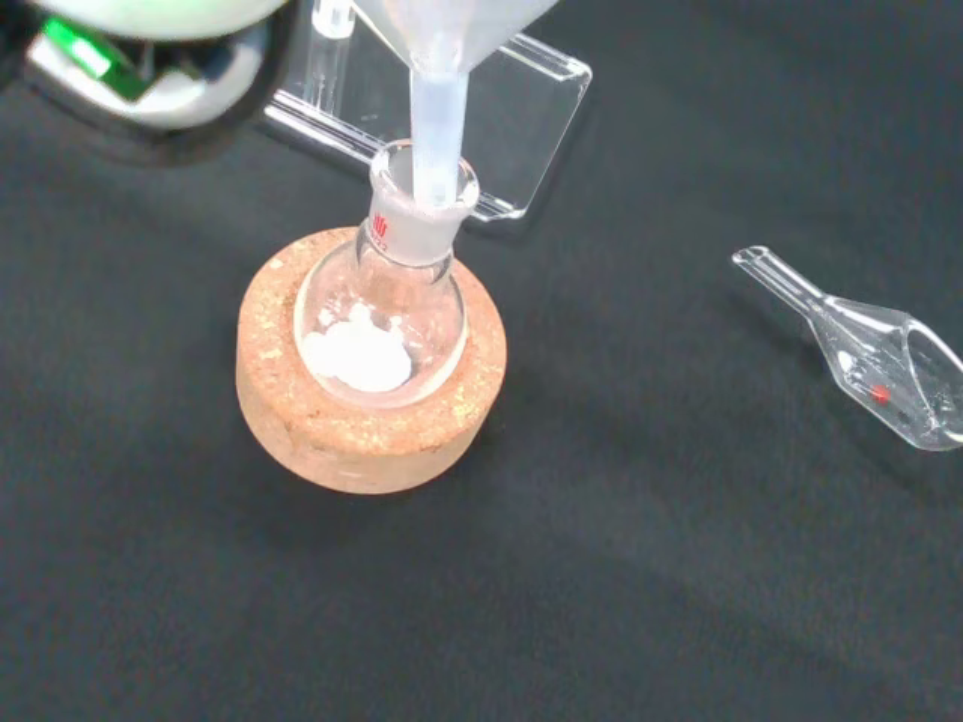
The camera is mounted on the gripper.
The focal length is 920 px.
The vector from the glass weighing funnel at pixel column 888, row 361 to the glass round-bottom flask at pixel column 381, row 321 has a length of 20.2 cm.
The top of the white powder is 4.3 cm above the table.
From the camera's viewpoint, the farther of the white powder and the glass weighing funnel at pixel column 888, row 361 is the glass weighing funnel.
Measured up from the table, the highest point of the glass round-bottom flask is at 9.9 cm.
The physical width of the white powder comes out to 2.4 cm.
